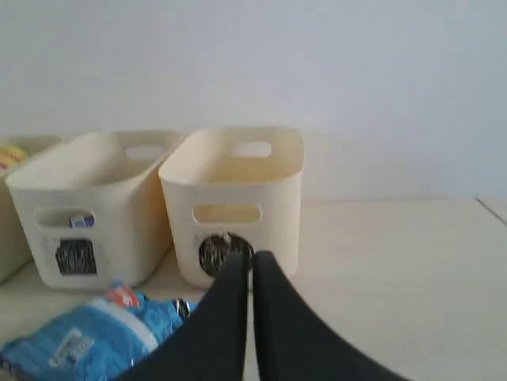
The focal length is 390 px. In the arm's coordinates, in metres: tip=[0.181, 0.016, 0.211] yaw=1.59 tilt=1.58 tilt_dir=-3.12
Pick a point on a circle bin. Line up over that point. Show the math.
Circle bin: at (243, 212)
Going straight down, the gripper lands: below the image
Gap right in the image: about -0.012 m
Gap up in the image: about 0.351 m
Image right, in the arm's axes = (cos(yaw), sin(yaw)) = (cos(1.59), sin(1.59)) = (-0.019, 1.000)
Image up, in the arm's axes = (-sin(yaw), cos(yaw)) = (-1.000, -0.019)
Move = gap right * image right + gap up * image up = -0.012 * (-0.019, 1.000) + 0.351 * (-1.000, -0.019) = (-0.351, -0.019) m
New position = tip + move = (0.181, 0.016) + (-0.351, -0.019) = (-0.170, -0.003) m
Distance to move = sqrt((-0.351)^2 + (-0.019)^2) = 0.352 m
Already lined up (within 0.02 m)? 0.352 >= 0.02, so no
